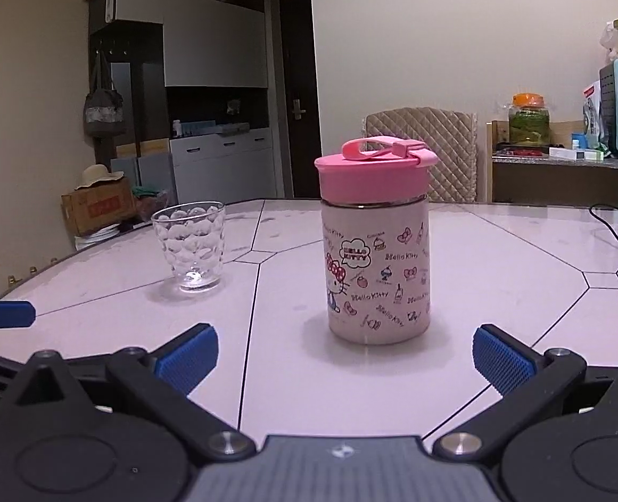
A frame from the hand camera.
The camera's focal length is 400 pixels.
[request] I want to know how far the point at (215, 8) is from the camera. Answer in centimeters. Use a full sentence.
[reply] The point at (215, 8) appears at a camera distance of 255.6 centimeters.
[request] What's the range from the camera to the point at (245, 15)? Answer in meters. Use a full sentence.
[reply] The distance between the lens and the point at (245, 15) is 2.847 meters.
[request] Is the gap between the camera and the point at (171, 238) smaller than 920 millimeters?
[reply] yes
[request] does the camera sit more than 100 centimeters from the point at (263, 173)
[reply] yes
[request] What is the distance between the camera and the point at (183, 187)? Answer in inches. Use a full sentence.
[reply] The point at (183, 187) has a depth from the camera of 100.5 inches.
